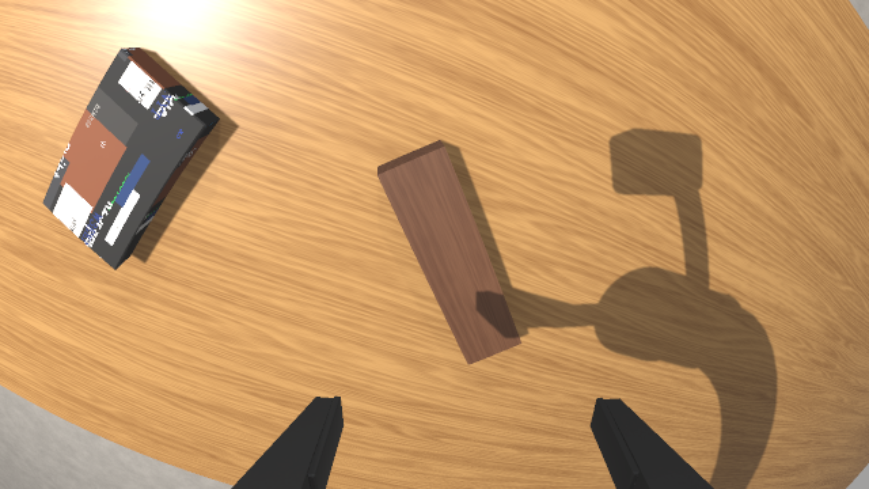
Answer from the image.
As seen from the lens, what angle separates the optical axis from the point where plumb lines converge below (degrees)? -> 25
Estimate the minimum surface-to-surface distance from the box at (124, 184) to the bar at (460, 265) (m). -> 0.09
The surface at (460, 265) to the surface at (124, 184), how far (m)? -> 0.18
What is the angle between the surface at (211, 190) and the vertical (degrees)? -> 90
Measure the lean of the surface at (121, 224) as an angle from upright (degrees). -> 90
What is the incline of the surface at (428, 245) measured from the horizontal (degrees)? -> 0
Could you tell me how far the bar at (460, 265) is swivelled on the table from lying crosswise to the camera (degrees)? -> 68
